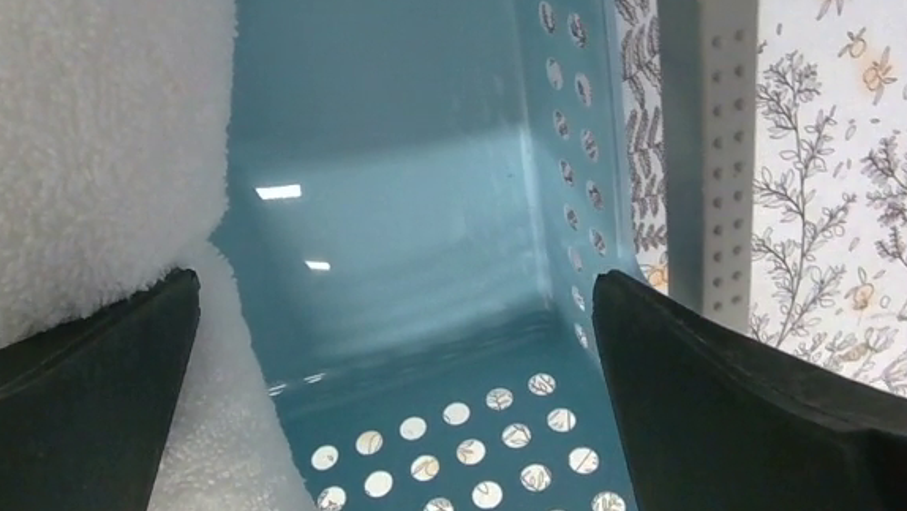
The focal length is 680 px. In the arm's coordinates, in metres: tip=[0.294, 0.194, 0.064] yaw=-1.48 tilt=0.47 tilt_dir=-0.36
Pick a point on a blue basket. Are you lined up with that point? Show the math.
Blue basket: at (424, 231)
Where the gripper would land: (351, 172)
Error right in the image ≈ 0.022 m
Error up in the image ≈ -0.022 m
Image right, in the arm's axes = (cos(yaw), sin(yaw)) = (cos(-1.48), sin(-1.48)) = (0.091, -0.996)
Image up, in the arm's axes = (-sin(yaw), cos(yaw)) = (0.996, 0.091)
Move = error right × image right + error up × image up = 0.022 × (0.091, -0.996) + (-0.022) × (0.996, 0.091) = (-0.020, -0.024) m
Target = tip + move = (0.294, 0.194) + (-0.020, -0.024) = (0.274, 0.170) m
Length of the move = √((-0.020)² + (-0.024)²) = 0.031 m
Lined up (within 0.02 m)? 0.031 ≥ 0.02, so no
